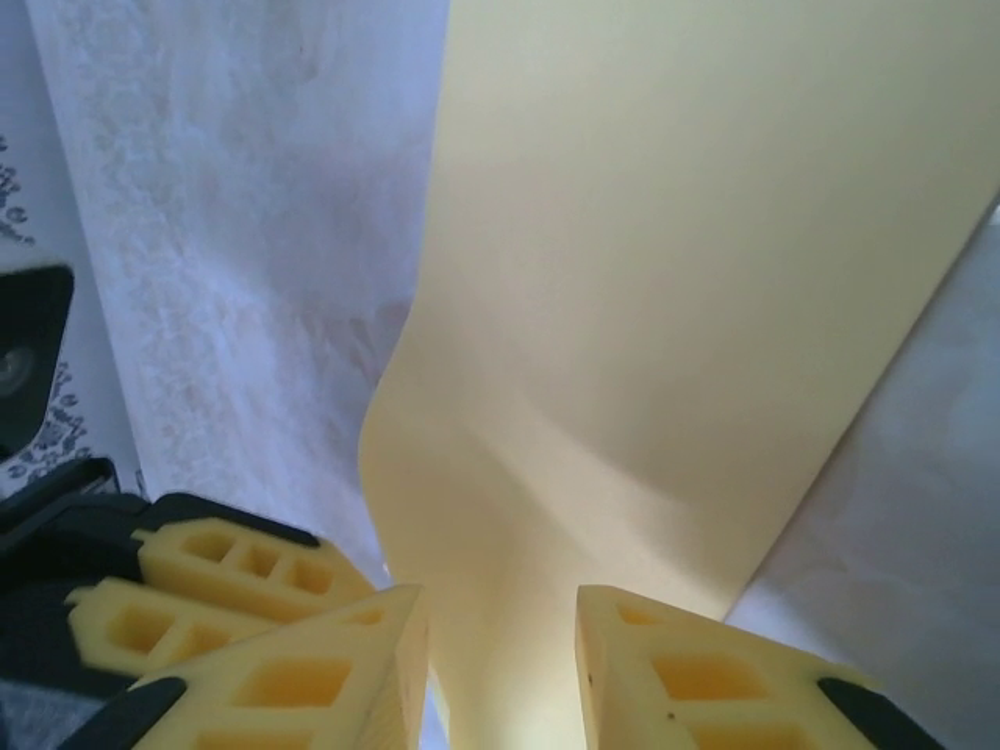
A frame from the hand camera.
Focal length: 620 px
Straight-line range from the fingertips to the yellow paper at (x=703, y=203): 6.7 centimeters.
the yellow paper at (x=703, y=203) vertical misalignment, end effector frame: Up: 5.7 centimeters.
